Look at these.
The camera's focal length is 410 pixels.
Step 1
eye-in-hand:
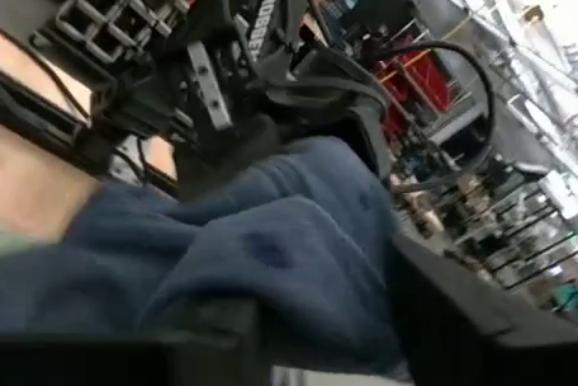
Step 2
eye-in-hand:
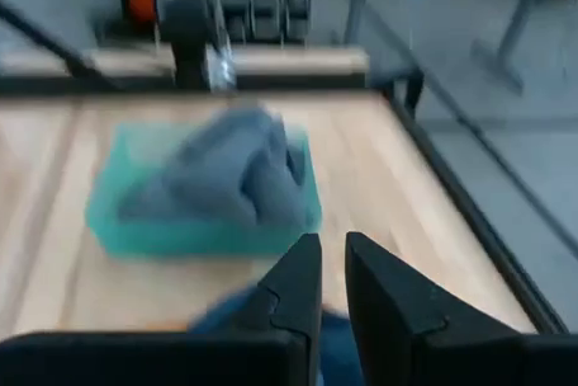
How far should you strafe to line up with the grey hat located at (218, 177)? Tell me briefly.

About 83 millimeters to the left.

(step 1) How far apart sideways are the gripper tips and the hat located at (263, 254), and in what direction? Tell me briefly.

Something like 16 millimeters to the left.

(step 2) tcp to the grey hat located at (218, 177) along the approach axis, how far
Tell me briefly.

About 304 millimeters.

